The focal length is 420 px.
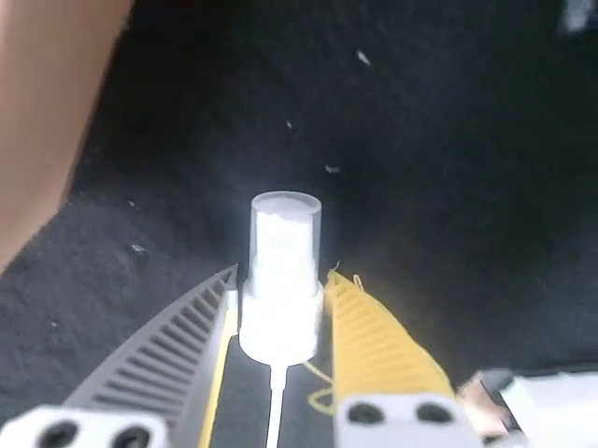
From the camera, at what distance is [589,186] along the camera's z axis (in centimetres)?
12.3

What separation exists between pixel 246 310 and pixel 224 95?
0.059m

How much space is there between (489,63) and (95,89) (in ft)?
0.329

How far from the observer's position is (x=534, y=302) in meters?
0.141

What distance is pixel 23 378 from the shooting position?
15.1 cm

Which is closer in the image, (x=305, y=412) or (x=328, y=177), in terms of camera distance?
(x=328, y=177)

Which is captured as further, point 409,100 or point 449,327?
point 449,327

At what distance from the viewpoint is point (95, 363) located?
14.9cm

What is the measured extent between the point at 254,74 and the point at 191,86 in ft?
0.055

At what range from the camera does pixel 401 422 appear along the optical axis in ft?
0.247

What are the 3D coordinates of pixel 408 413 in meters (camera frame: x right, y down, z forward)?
(0.022, 0.035, 0.077)

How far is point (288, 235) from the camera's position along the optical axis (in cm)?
10.7

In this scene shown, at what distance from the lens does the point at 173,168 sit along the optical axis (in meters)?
0.119

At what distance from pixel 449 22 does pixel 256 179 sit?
2.48 inches

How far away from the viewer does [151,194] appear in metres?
0.122

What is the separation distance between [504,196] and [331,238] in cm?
5.2

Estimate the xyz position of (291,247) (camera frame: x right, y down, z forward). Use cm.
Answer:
(0.1, 0.8, 10.9)

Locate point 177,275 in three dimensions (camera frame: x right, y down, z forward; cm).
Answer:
(-3.5, 1.8, 13.4)

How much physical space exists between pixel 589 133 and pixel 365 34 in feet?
0.223

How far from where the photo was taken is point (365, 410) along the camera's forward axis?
0.263 feet

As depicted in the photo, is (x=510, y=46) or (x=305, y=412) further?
(x=305, y=412)
